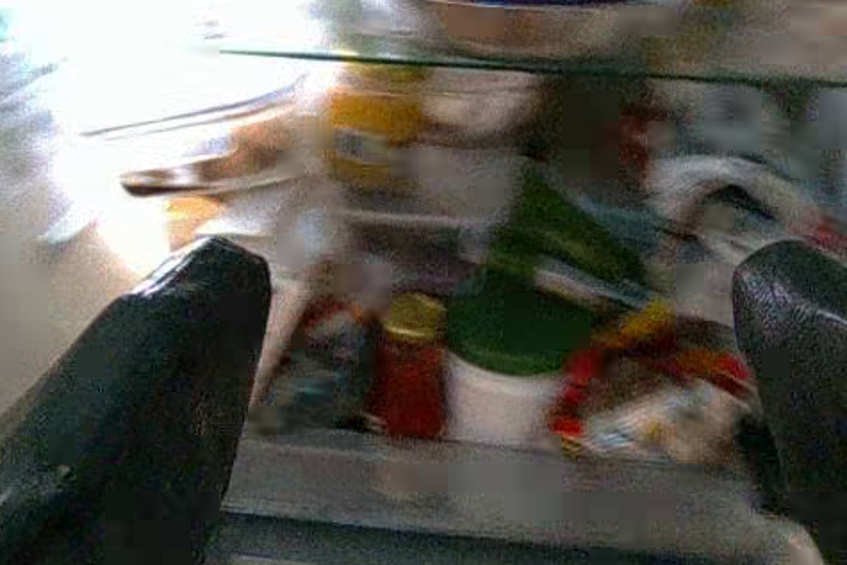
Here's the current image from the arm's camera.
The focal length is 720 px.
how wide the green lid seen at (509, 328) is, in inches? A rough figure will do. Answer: The width across the green lid seen at (509, 328) works out to 3 inches.
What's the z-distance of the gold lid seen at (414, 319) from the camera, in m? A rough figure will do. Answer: The gold lid seen at (414, 319) is at a depth of 0.44 metres.
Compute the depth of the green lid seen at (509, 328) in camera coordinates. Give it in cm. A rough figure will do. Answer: The green lid seen at (509, 328) sits 44 centimetres from the camera.
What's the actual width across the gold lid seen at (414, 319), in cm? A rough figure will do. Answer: The physical width of the gold lid seen at (414, 319) comes out to 3 centimetres.
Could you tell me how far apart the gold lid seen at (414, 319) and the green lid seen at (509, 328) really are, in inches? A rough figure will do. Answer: The real-world distance between the gold lid seen at (414, 319) and the green lid seen at (509, 328) is approximately 2 inches.
